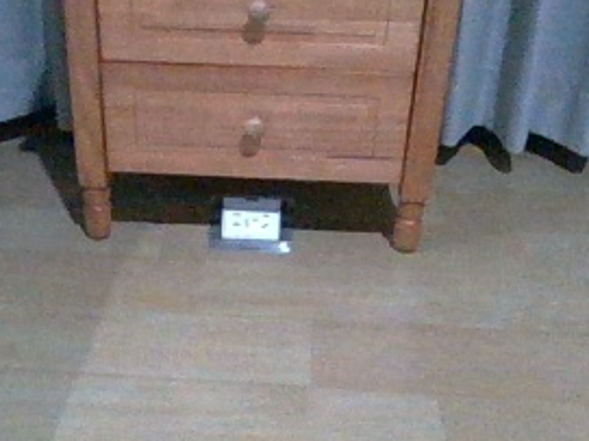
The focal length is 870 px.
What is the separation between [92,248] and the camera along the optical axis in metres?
1.143

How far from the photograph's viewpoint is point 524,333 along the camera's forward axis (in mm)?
1031

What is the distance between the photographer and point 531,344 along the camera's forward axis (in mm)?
1014

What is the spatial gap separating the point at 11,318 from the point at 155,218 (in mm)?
288

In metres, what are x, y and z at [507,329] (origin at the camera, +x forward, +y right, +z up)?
(1.038, 0.252, -0.130)

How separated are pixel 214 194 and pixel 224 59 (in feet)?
1.004

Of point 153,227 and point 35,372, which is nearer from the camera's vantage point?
point 35,372

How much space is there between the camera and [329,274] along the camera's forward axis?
3.668 ft

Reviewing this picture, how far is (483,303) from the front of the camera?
1.082 metres

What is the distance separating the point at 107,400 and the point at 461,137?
0.798 metres

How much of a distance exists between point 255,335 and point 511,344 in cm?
29.7

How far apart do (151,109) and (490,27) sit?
1.807ft

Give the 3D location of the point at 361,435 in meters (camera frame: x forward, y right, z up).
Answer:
(0.854, 0.067, -0.214)

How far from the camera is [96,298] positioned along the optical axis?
104.2 cm

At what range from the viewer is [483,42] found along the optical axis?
1.331m

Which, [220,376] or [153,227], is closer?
[220,376]

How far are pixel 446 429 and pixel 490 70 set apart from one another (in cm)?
67.2

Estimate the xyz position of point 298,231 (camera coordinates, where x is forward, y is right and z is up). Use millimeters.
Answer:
(1215, 5, -16)

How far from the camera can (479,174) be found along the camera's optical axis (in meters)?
1.403

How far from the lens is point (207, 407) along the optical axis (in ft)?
2.888
